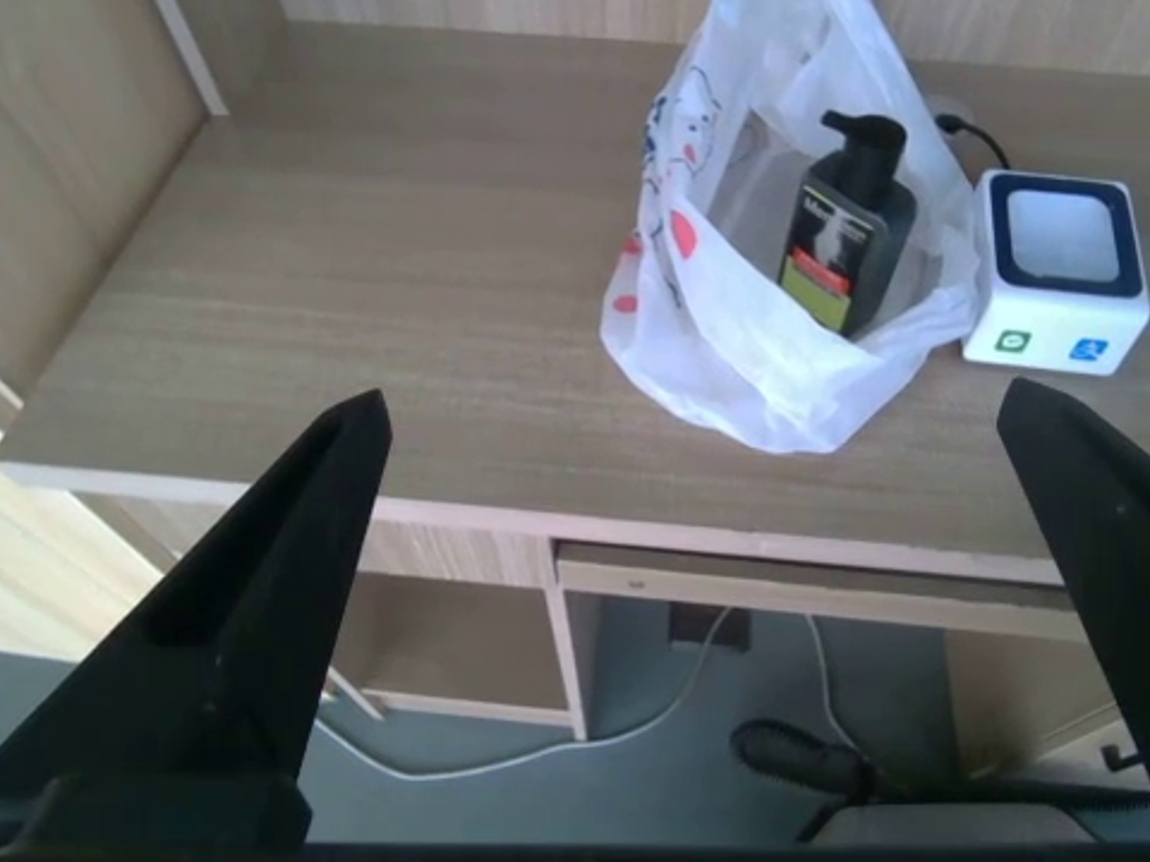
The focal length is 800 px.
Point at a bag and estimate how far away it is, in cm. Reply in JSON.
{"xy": [717, 343], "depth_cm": 42.0}
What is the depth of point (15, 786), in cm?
6.5
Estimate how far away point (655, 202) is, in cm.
48.3
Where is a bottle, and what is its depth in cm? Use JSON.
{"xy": [854, 207], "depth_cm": 42.4}
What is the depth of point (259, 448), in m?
0.44
